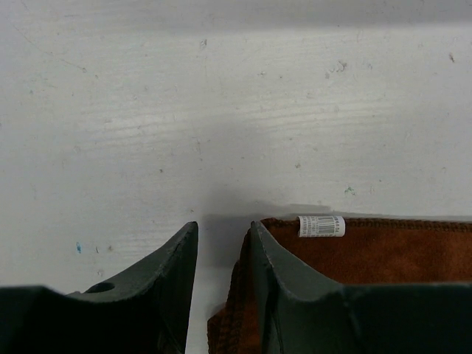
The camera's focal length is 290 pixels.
### Suppose the picture is shown in a mirror. Does the rust-brown towel at (379,250) then appear on the left?
yes

### Bucketing x into two bins where bin 0 is the left half, which does the part of the rust-brown towel at (379,250) fall in, column 0 or column 1?
column 1

